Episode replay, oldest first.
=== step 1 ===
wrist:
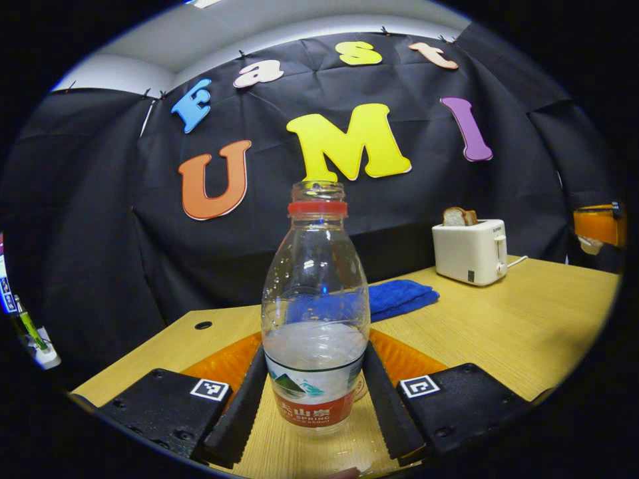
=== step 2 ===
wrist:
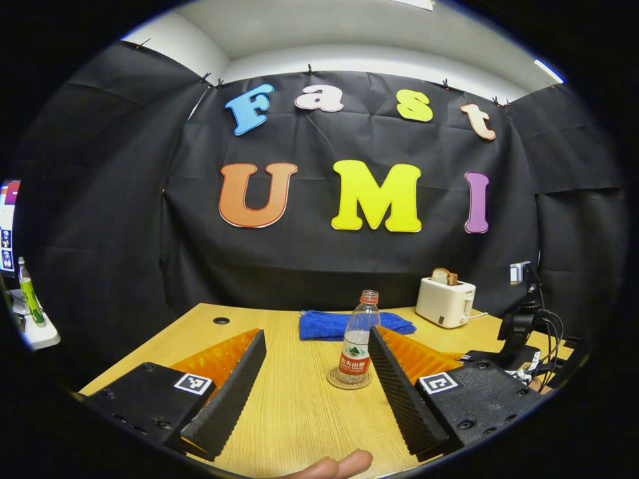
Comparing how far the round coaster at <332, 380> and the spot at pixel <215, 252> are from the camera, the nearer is the round coaster at <332, 380>.
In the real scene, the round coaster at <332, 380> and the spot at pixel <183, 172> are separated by 94 centimetres, point to point.
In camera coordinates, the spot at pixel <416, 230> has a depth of 75 centimetres.
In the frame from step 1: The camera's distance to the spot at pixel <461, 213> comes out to 44 centimetres.
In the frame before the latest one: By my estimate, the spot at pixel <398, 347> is 10 centimetres from the camera.
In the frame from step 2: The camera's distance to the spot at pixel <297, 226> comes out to 74 centimetres.
